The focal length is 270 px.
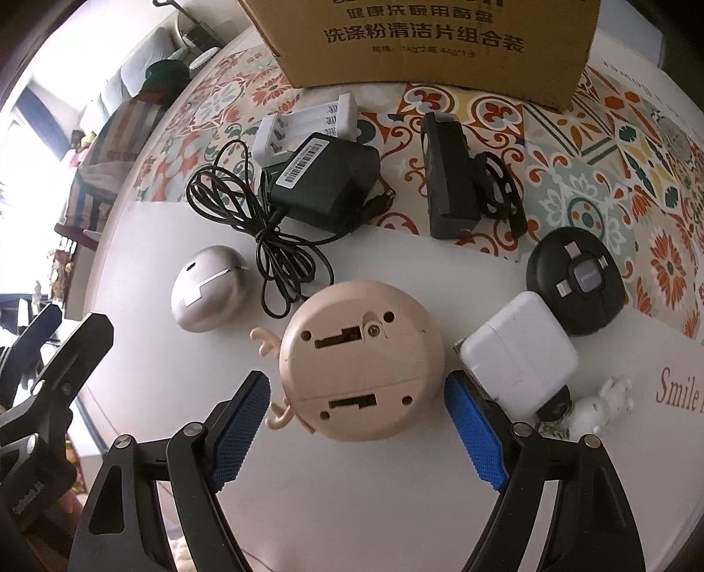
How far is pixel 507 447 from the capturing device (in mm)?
63

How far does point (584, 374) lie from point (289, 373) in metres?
0.151

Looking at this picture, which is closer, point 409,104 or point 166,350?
point 409,104

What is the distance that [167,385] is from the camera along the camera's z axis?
172mm

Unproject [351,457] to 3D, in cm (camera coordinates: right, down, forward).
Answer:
(-0.3, 8.4, 13.0)

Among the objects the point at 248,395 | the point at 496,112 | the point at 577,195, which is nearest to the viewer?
the point at 248,395

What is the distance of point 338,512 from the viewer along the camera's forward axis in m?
0.126

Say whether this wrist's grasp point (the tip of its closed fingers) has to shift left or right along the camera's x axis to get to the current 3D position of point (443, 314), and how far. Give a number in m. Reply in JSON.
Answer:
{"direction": "right", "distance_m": 0.042}

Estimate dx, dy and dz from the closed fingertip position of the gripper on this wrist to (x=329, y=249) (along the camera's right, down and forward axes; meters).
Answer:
(-0.016, -0.067, 0.023)

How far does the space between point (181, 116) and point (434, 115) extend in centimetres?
34.9

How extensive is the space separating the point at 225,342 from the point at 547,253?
0.623 feet

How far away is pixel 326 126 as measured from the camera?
157mm

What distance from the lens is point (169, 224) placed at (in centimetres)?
20.0

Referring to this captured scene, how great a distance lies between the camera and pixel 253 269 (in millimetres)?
164

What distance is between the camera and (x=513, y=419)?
0.089 meters

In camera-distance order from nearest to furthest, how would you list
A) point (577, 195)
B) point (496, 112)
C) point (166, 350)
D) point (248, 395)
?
point (248, 395) → point (577, 195) → point (496, 112) → point (166, 350)

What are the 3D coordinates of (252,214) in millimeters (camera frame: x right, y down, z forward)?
(-60, -51, 143)

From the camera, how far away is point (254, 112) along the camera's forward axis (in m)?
0.199

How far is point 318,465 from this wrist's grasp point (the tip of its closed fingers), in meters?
0.060

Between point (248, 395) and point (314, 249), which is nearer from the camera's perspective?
point (248, 395)

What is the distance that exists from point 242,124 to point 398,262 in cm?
20.5

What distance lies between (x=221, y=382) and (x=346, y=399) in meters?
0.103

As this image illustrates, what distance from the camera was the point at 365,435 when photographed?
3.94 inches

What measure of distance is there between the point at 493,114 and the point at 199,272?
0.222 m

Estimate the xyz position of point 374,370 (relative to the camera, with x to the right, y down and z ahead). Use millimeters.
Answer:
(7, 26, 101)

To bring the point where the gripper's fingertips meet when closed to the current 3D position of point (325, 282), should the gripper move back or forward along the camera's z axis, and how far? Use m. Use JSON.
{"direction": "forward", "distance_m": 0.019}

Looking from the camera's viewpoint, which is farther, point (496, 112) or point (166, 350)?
point (166, 350)
